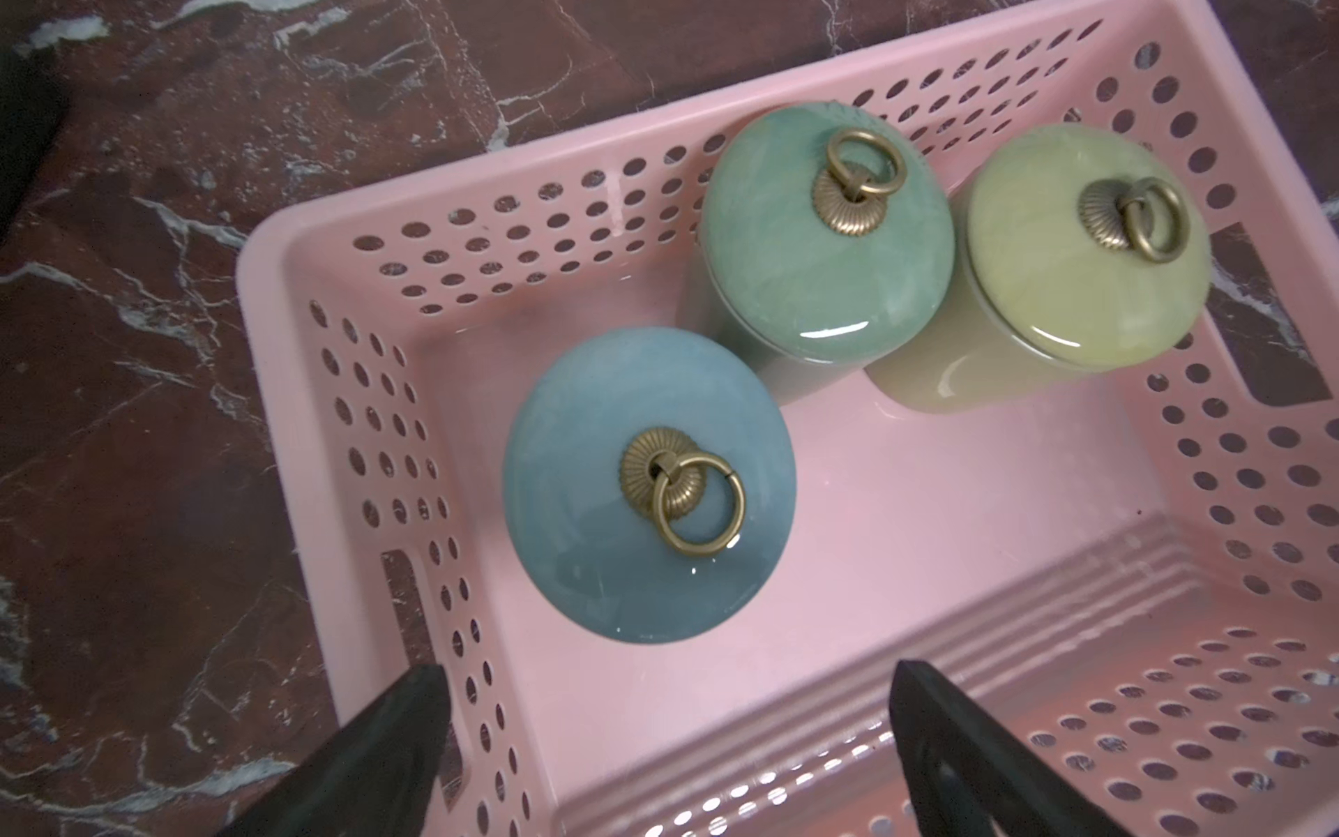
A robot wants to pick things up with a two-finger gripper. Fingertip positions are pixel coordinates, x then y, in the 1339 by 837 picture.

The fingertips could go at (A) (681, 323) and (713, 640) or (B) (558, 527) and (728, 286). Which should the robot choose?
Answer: A

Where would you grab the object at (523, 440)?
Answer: [[580, 637], [648, 323]]

